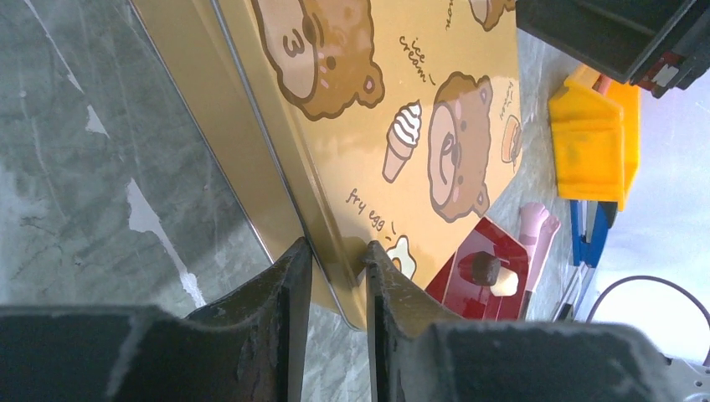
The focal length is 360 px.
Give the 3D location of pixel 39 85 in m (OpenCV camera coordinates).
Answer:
(-0.104, -0.039, 0.118)

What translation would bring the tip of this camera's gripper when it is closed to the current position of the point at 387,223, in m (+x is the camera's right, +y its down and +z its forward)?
(0.020, -0.009, 0.003)

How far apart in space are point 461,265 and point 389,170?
0.697 ft

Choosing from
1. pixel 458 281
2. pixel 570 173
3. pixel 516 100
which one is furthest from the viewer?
pixel 570 173

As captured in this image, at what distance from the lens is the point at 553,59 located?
45.2 centimetres

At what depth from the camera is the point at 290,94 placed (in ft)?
0.38

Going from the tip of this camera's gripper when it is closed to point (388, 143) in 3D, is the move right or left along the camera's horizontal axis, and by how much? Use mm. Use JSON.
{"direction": "right", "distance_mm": 20}

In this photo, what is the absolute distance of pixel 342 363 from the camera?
0.757ft

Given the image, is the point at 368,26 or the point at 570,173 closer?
the point at 368,26

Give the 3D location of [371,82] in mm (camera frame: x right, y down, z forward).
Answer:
(7, -46, 138)

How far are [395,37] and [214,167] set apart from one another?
0.314ft

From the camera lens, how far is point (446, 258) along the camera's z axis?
189 millimetres

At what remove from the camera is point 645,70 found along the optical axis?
0.19m

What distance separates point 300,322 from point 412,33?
0.399 feet

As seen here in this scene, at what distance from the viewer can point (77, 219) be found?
0.13 m

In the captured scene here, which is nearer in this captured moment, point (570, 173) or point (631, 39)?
point (631, 39)

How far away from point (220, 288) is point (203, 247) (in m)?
0.02

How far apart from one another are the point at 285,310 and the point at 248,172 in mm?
78

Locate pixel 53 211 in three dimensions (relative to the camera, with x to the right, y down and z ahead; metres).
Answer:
(-0.104, 0.003, 0.123)

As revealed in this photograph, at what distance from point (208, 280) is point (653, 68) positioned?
0.811 feet

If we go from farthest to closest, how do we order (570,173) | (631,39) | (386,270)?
(570,173) > (631,39) > (386,270)

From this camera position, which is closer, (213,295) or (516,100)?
(213,295)

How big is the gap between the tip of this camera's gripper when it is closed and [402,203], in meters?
0.03

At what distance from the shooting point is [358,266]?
0.14 metres

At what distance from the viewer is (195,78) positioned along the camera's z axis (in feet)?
0.44

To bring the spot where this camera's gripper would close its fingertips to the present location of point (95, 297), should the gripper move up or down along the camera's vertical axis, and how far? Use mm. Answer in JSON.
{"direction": "down", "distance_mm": 18}

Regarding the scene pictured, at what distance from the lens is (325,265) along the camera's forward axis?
0.471 feet
